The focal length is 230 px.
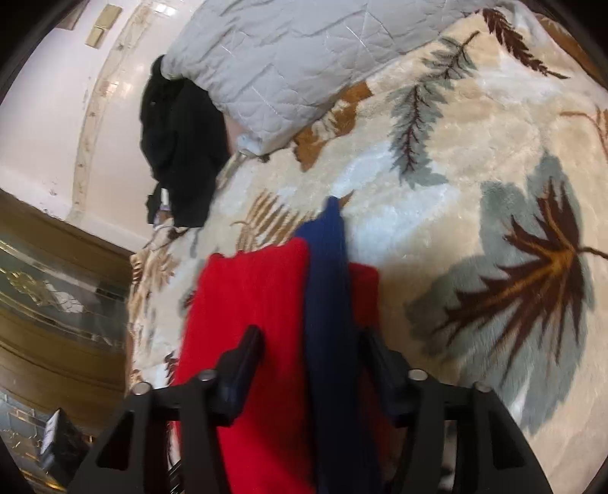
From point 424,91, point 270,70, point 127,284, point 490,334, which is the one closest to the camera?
point 490,334

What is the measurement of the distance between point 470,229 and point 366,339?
0.091 metres

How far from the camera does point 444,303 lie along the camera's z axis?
11.4cm

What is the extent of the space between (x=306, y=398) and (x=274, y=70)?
31.8cm

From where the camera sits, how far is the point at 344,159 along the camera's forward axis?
0.207 metres

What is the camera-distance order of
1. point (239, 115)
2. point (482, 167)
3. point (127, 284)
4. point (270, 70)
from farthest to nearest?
1. point (127, 284)
2. point (239, 115)
3. point (270, 70)
4. point (482, 167)

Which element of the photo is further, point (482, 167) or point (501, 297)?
point (482, 167)

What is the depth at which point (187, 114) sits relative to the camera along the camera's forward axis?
0.352 metres

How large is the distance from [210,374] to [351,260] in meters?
0.125

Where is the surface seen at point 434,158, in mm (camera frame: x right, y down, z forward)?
(95, -82, 144)

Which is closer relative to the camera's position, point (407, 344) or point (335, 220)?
point (407, 344)

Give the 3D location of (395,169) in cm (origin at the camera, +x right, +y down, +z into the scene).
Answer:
(7.0, -7.8, 16.6)

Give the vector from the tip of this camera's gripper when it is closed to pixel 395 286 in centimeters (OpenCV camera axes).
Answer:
(5.4, -2.5, 1.1)

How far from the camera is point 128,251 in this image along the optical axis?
1068mm

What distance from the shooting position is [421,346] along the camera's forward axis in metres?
0.116

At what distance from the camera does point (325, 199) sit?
0.670 feet

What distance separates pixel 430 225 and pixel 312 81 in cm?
21.4

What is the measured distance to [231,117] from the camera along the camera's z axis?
267 mm

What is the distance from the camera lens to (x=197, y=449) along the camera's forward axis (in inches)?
1.66

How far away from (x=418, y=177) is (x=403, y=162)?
23 mm

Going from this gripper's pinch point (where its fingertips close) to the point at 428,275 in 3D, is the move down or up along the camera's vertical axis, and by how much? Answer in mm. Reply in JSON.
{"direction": "up", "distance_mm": 32}

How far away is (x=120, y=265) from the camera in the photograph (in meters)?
1.016

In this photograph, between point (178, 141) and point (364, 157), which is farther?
point (178, 141)

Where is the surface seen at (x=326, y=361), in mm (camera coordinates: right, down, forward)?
(9, 45, 104)

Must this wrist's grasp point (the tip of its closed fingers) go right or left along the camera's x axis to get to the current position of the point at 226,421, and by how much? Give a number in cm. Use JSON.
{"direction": "left", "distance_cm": 2.9}

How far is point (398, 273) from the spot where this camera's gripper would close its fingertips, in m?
0.066

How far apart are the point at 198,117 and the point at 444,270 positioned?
0.487 metres
